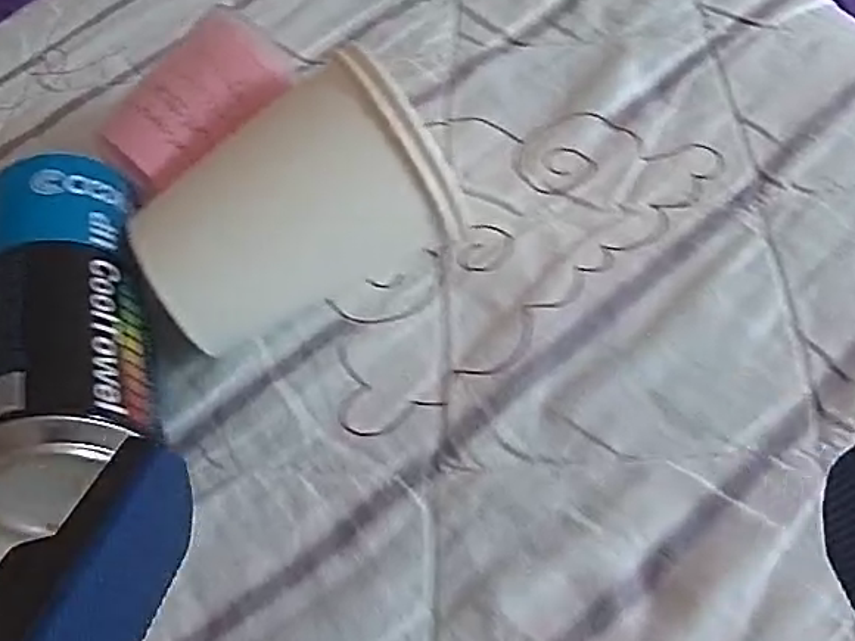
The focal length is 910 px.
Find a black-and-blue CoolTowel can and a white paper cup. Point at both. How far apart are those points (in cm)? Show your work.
Black-and-blue CoolTowel can: pixel (56, 336), depth ≈ 23.0 cm
White paper cup: pixel (335, 183), depth ≈ 26.5 cm
Gap across the image ≈ 8.6 cm
Depth gap = 26.5 − 23.0 = 3.5 cm
Straight-line distance = √(gap across the image² + depth gap²) = √(8.6² + 3.5²) = 9.3 cm
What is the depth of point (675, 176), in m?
0.321
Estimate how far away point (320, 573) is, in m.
0.234
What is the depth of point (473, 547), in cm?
23.4
